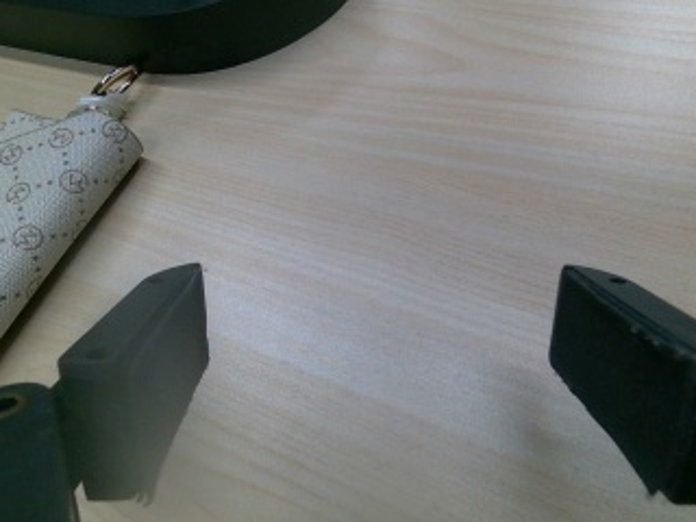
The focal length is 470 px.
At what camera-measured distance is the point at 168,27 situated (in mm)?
188

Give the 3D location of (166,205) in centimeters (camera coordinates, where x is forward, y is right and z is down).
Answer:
(17.6, -6.8, -2.1)

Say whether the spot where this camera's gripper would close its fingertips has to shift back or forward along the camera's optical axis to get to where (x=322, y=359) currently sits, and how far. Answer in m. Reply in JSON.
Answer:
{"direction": "forward", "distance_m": 0.026}

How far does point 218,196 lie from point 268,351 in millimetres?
65

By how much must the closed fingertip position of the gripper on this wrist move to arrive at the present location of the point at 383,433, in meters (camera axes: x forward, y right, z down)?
(0.013, 0.004, 0.038)

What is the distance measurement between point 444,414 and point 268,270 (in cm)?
7.0

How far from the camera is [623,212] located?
145 millimetres

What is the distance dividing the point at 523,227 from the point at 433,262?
30 millimetres

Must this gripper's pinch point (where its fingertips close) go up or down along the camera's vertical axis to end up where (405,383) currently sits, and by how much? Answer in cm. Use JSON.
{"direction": "down", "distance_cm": 2.6}

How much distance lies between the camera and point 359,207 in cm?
16.1

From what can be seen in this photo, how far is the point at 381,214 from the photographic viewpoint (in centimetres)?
15.9

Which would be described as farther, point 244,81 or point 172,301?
point 244,81

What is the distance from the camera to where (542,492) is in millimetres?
114

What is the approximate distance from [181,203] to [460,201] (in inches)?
3.97

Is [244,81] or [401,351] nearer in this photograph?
[401,351]

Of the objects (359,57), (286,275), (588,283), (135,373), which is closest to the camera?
(135,373)

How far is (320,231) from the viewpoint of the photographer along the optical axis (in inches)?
6.27

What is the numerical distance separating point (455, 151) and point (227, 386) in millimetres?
109

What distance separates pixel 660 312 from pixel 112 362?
3.27 inches

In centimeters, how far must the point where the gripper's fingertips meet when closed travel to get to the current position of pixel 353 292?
3.4

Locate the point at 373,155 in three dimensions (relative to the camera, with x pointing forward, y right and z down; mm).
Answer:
(171, 9, -38)

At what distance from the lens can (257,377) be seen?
139 millimetres

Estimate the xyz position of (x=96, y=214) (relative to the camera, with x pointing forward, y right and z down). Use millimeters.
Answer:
(179, -97, -18)

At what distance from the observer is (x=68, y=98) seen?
0.712ft

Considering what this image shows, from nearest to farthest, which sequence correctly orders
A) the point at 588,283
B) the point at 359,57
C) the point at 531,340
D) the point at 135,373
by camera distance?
the point at 135,373
the point at 588,283
the point at 531,340
the point at 359,57

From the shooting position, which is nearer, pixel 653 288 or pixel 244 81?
pixel 653 288

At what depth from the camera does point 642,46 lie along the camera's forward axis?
175mm
